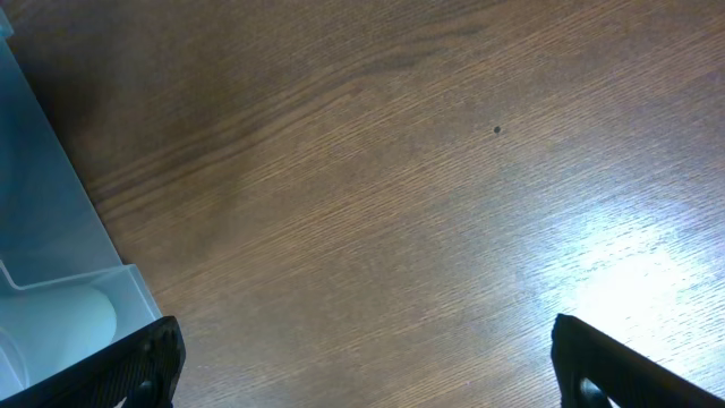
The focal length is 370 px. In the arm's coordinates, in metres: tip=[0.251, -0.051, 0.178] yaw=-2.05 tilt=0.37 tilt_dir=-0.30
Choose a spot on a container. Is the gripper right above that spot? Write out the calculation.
Container: at (76, 300)
Going straight down, the gripper lands at: (377, 233)
Gap right in the picture ≈ -0.214 m
Gap up in the picture ≈ -0.047 m
Picture right, in the arm's axes = (cos(yaw), sin(yaw)) = (cos(-2.05), sin(-2.05)) = (-0.461, -0.887)
Picture up, in the arm's axes = (-sin(yaw), cos(yaw)) = (0.887, -0.461)
Move = gap right × picture right + gap up × picture up = -0.214 × (-0.461, -0.887) + (-0.047) × (0.887, -0.461) = (0.057, 0.211) m
Target = tip + move = (0.251, -0.051) + (0.057, 0.211) = (0.308, 0.160) m
Distance to move = √(0.057² + 0.211²) = 0.219 m
Lined up (within 0.02 m)? 0.219 ≥ 0.02, so no
